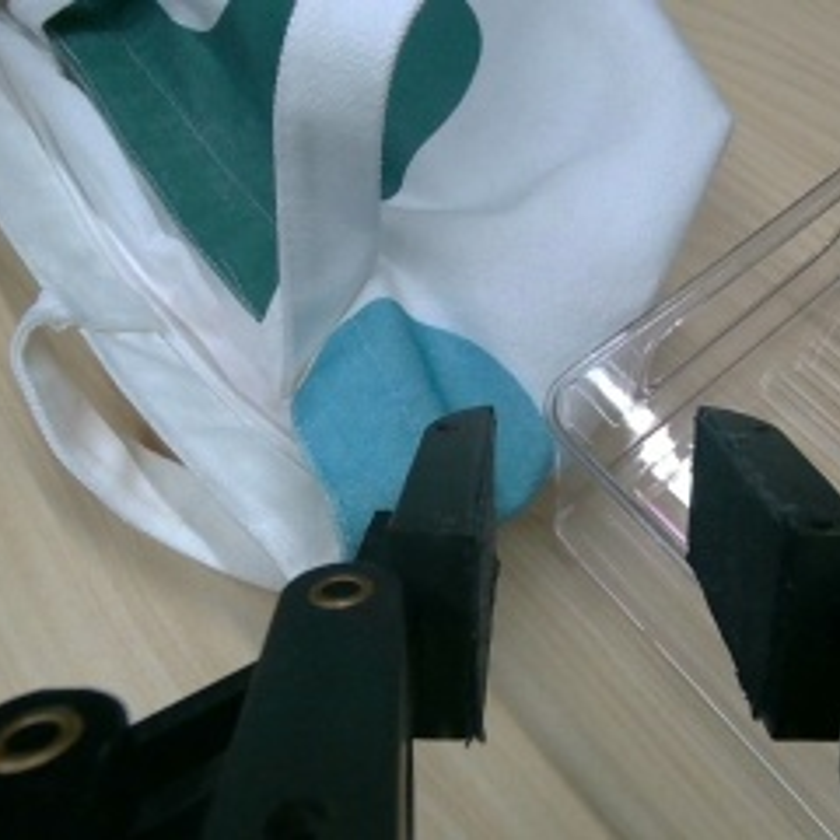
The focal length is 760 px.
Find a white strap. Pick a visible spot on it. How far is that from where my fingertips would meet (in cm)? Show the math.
Where the fingertips would meet: at (591, 463), depth: about 11.2 cm
White strap: at (344, 36), depth: about 15.0 cm
Ahead = object depth - fingertip depth = 15.0 - 11.2 = 3.8 cm
Right of the fingertips: about -4.6 cm
Down from the fingertips: about -8.2 cm
Straight-line distance = sqrt(ahead^2 + right^2 + down^2) = sqrt(3.8^2 + (-4.6)^2 + (-8.2)^2) = 10.1 cm
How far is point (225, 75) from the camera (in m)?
0.266
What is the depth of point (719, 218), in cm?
28.0
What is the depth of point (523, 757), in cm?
19.8
